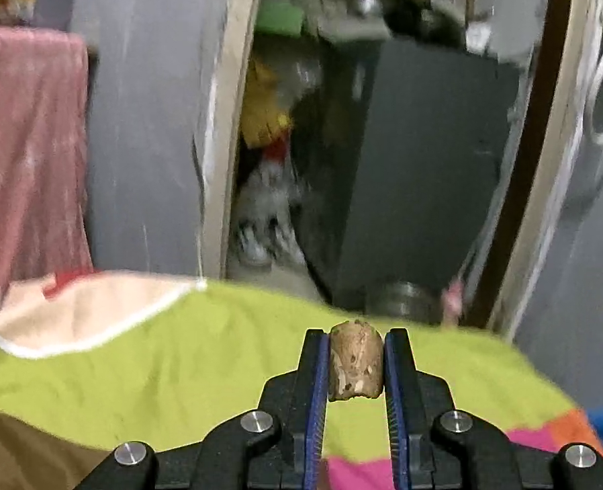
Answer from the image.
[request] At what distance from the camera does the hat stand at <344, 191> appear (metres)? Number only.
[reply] not found
